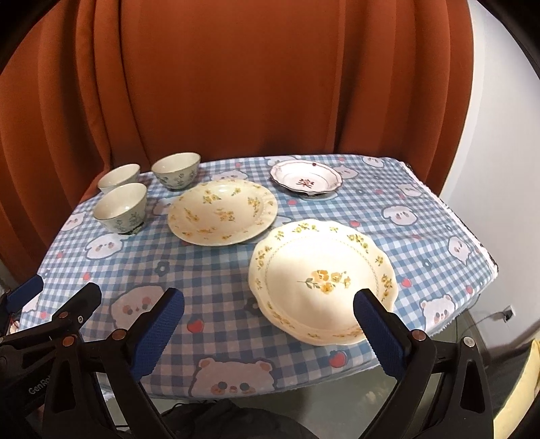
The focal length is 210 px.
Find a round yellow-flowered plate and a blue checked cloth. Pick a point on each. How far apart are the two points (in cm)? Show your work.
Round yellow-flowered plate: pixel (223, 212), depth ≈ 41.1 cm
Blue checked cloth: pixel (223, 349), depth ≈ 22.3 cm
Difference across the image ≈ 18.7 cm
Depth difference = 41.1 − 22.3 = 18.8 cm
Total distance = √(difference across the image² + depth difference²) = √(18.7² + 18.8²) = 26.5 cm
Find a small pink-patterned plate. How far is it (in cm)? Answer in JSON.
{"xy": [306, 177], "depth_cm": 53.4}
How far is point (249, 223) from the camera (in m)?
0.376
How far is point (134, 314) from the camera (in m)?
0.243
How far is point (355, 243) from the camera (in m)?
0.332
